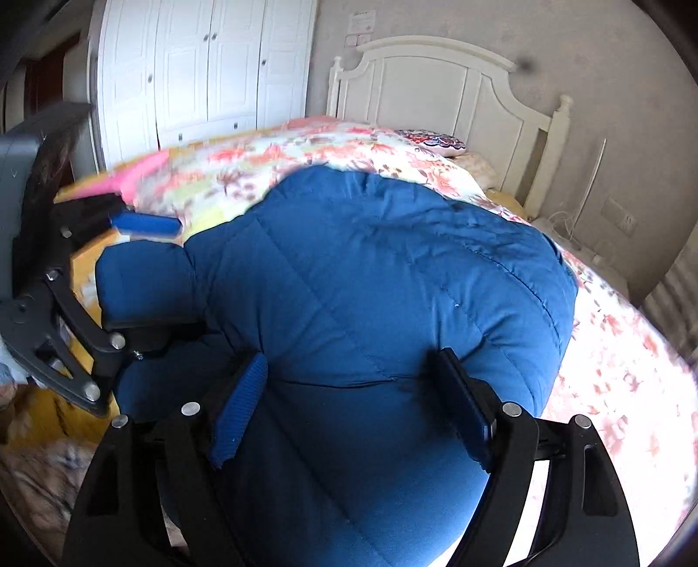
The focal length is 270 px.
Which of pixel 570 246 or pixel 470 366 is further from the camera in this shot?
pixel 570 246

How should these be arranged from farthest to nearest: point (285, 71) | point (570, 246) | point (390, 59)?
point (285, 71)
point (390, 59)
point (570, 246)

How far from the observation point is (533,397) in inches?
4.13

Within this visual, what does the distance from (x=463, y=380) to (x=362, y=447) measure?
0.144ft

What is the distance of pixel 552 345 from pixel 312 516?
0.501 ft

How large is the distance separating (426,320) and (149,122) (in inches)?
82.06

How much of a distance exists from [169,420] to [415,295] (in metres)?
0.115

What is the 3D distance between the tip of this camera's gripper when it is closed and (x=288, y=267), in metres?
0.057

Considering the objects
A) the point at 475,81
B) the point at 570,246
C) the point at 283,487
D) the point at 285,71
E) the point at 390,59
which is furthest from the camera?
the point at 285,71

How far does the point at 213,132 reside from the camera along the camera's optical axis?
1562 millimetres

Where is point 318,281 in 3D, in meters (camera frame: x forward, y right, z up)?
(0.128, -0.015, 0.004)

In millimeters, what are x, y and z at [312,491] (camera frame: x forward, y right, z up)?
(75, -14, -72)

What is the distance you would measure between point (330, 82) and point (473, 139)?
117.1 centimetres

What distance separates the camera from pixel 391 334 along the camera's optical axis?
0.379ft

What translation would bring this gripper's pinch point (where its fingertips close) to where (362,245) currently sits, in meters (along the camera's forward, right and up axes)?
(0.017, 0.005, 0.060)

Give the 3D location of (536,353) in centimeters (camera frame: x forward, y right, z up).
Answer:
(11.7, 10.0, -3.5)

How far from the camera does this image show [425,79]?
1.037 metres

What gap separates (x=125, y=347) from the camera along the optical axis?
0.287 feet

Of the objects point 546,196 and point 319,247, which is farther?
point 546,196

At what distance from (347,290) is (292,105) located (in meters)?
2.322

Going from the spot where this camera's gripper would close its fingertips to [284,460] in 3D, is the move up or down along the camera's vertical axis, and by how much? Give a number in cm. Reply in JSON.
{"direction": "down", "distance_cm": 2.8}

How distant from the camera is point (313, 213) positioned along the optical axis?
0.160m

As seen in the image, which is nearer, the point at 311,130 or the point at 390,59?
the point at 311,130

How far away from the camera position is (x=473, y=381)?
85 millimetres

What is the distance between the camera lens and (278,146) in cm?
41.9

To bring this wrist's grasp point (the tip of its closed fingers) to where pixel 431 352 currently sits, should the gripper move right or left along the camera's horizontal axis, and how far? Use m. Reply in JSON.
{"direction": "right", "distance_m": 0.035}

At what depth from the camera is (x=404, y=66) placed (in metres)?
1.080
